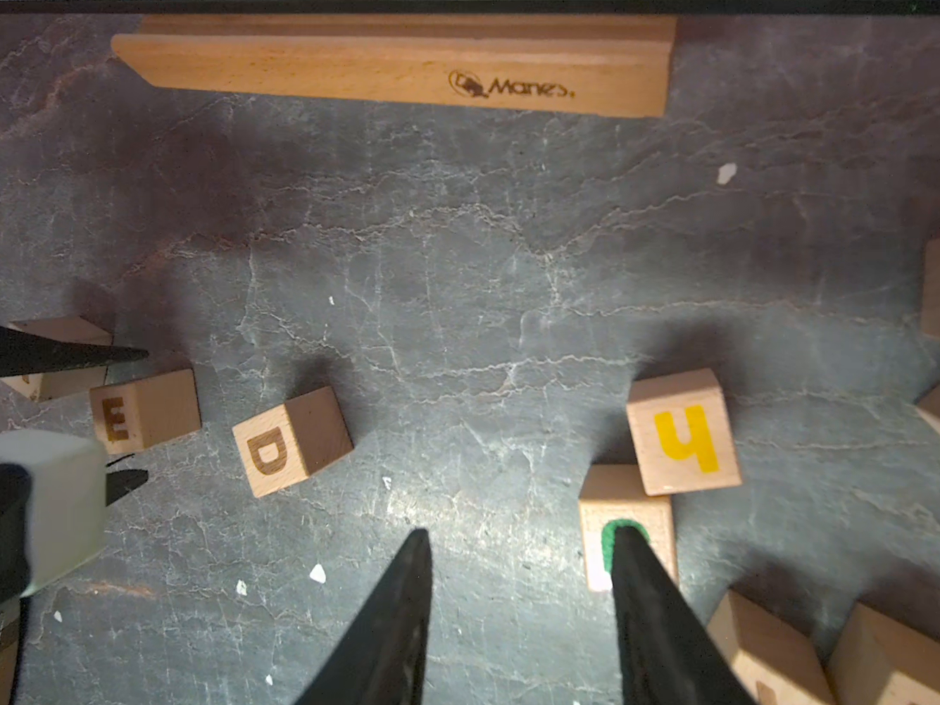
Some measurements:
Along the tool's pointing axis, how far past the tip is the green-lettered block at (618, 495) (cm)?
5 cm.
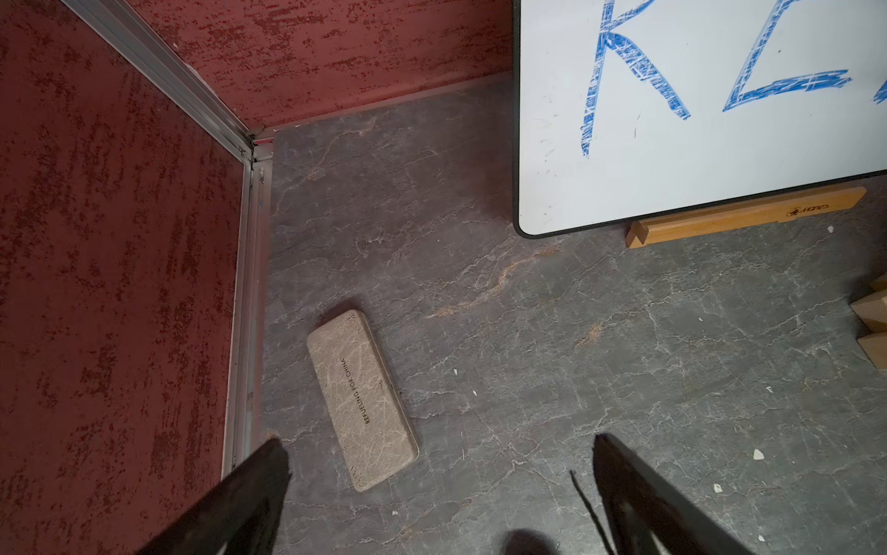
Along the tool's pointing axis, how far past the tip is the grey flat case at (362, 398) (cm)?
17 cm.
